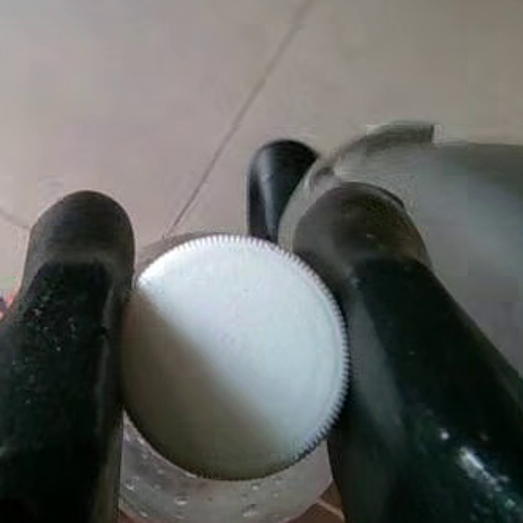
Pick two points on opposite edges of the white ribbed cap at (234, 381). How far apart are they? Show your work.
Actual size ≈ 2.8 cm
Opposite edges: (234, 236), (234, 477)
Apparent size = 477 − 236 = 241 px
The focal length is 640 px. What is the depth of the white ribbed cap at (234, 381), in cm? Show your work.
Distance from the camera = focal length × actual size / apparent size = 640 × 2.8 / 241 = 7.4 cm
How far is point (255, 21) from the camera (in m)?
0.600
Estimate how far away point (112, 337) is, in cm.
6.9
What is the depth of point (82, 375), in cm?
6.0
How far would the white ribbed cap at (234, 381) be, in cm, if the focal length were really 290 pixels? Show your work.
Distance from the camera = focal length × actual size / apparent size = 290 × 2.8 / 241 = 3.4 cm
